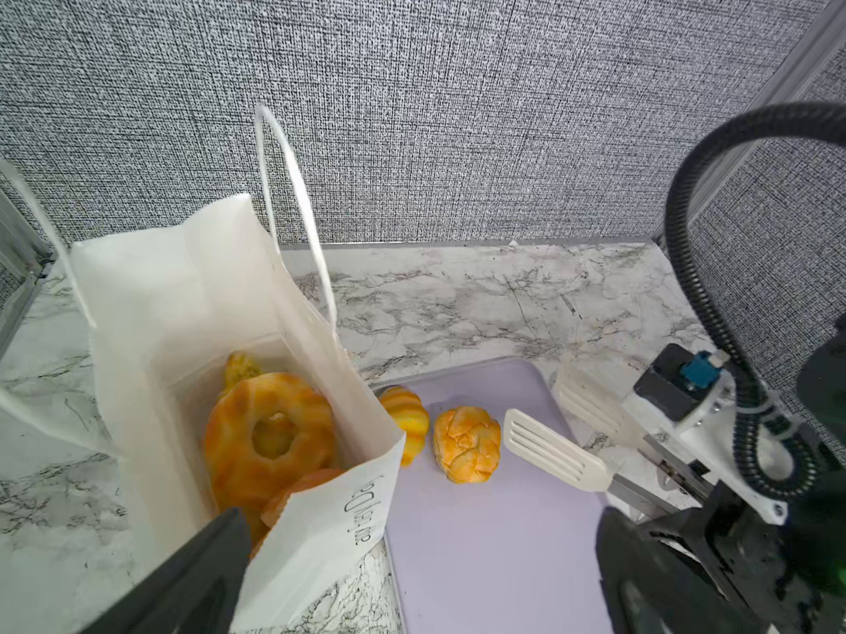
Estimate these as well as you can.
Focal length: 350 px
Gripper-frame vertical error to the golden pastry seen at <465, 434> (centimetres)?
down: 20.7 cm
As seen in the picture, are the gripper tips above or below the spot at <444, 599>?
above
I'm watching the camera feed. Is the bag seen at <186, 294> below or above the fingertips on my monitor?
above
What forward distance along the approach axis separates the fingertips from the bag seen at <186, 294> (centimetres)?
19.8 cm
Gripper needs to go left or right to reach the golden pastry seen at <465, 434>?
right
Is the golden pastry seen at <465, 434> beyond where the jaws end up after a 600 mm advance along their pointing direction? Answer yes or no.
no
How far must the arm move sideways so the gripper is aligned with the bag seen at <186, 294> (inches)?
left: 7.0 in
